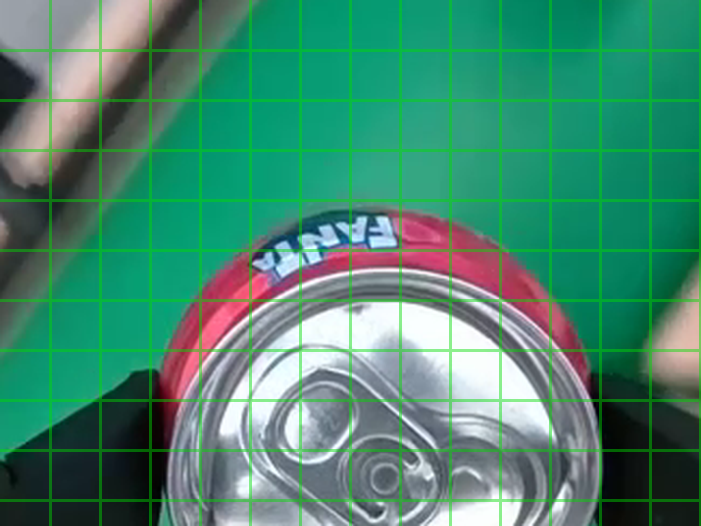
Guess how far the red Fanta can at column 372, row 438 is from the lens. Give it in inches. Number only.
3.4
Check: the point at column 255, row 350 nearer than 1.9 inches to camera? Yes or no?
No.
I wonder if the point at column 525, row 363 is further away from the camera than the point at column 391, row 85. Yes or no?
No.
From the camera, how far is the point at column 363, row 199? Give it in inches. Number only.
12.5
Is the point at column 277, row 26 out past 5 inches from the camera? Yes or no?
Yes.
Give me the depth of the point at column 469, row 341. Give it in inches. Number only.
3.4
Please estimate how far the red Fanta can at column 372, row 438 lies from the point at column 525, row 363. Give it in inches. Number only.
0.8
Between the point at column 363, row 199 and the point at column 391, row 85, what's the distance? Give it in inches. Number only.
2.1
